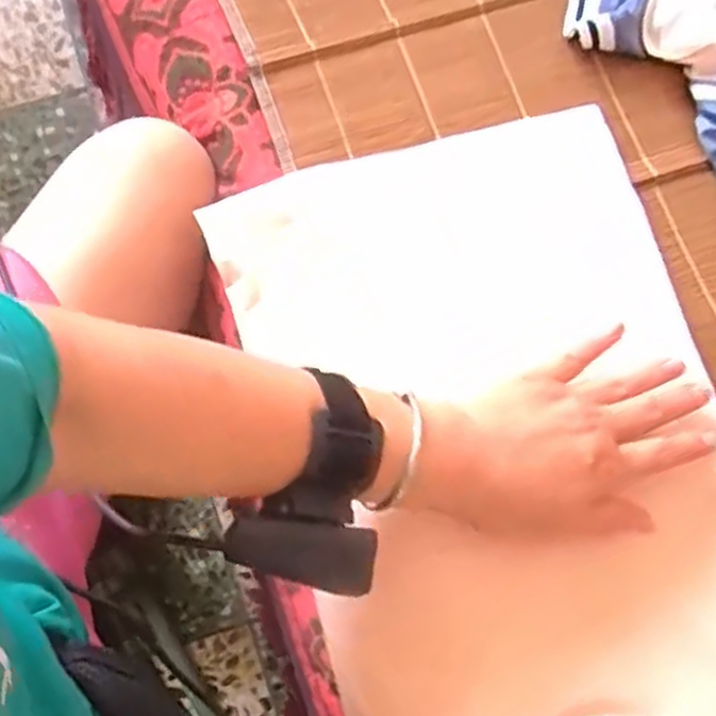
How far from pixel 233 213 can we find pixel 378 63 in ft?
0.504

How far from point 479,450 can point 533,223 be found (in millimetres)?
180

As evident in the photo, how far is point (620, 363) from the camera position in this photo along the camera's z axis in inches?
18.73

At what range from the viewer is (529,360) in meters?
0.466

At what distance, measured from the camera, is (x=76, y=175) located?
0.517m

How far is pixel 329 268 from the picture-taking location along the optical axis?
1.614ft

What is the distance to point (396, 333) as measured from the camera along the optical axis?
47.9cm

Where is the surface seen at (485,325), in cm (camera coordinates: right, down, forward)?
(7.2, -1.8, 48.0)

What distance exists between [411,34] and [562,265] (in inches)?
7.81

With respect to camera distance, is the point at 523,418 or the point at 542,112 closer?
the point at 523,418

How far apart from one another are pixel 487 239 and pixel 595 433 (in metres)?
0.140

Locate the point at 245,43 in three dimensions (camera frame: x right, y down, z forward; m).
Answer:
(-0.081, -0.216, 0.544)

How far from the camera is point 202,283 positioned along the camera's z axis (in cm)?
54.7

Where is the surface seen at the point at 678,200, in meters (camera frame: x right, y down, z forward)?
(0.209, -0.103, 0.562)

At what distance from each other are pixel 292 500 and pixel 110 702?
15.3 cm

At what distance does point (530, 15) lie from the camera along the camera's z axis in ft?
1.916

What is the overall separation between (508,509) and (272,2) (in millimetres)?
380

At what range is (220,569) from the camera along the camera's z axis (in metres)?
0.852

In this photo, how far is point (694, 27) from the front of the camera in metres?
0.565
